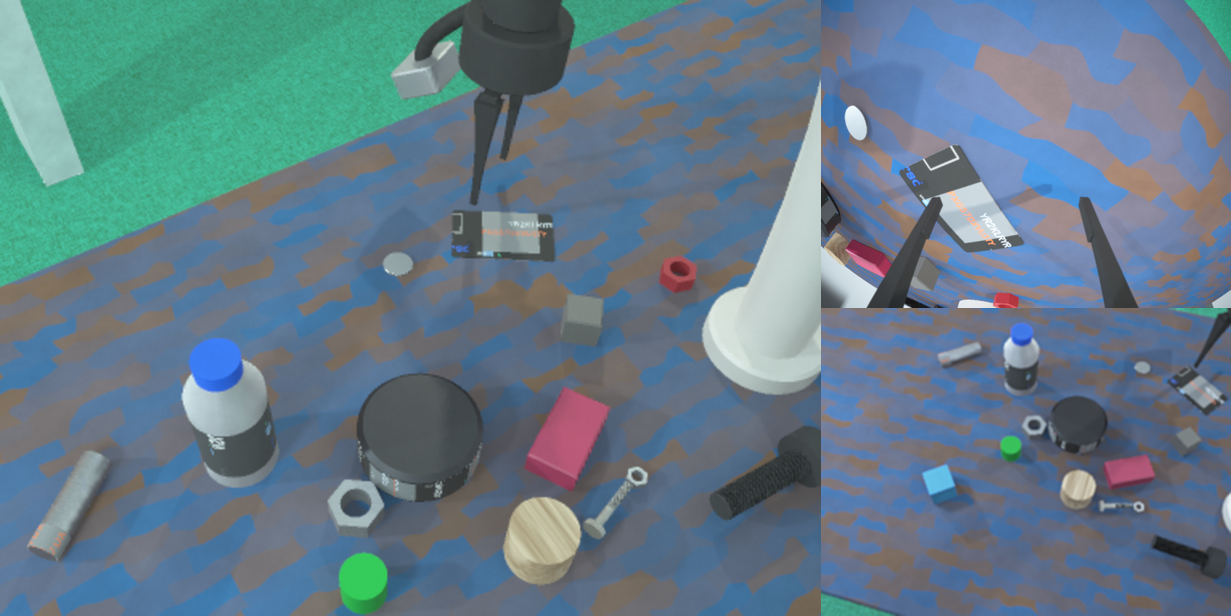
From this vantage point, how far off is the coin at [856, 122]?
A: 2.0 inches
B: 1.1 inches
C: 0.6 inches
D: 3.8 inches
D

Between the block at [925, 274] and the coin at [856, 122], how far is it?
A: 5.8 inches
B: 17.2 inches
C: 10.0 inches
A

The cylinder at [838, 249] and the nut at [1006, 300]: distance?
A: 5.8 inches
B: 9.9 inches
B

For this image, determine the depth of the cylinder at [838, 249].
A: 30.4 inches
B: 63.4 inches
C: 7.0 inches
D: 14.6 inches
C

From this vantage point, how far off is the block at [925, 274]?
A: 11.7 inches
B: 44.3 inches
C: 22.8 inches
D: 6.0 inches
D

